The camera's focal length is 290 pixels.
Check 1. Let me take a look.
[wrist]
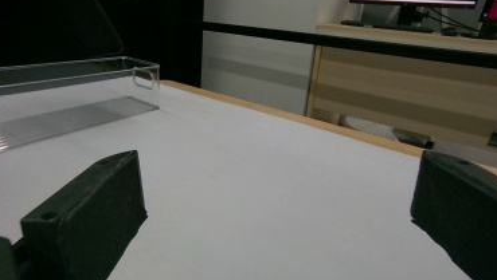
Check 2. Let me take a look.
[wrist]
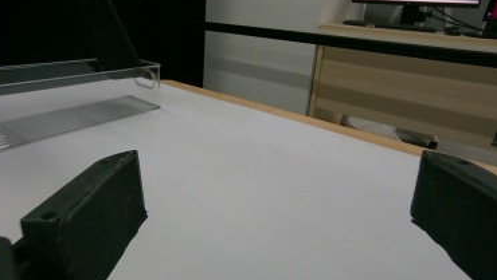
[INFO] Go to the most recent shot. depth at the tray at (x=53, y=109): 36.8 cm
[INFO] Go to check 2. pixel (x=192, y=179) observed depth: 30.3 cm
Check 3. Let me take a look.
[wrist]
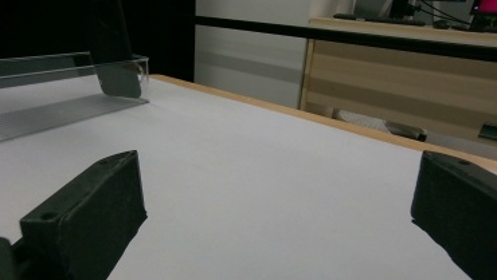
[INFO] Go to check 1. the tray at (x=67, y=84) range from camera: 36.8 cm
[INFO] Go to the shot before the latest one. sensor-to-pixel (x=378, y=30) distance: 127.2 cm
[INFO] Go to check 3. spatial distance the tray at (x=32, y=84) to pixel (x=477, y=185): 42.4 cm
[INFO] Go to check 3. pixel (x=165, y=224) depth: 23.1 cm
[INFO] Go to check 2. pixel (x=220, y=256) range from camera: 21.1 cm
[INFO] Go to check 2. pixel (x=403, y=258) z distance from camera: 21.8 cm
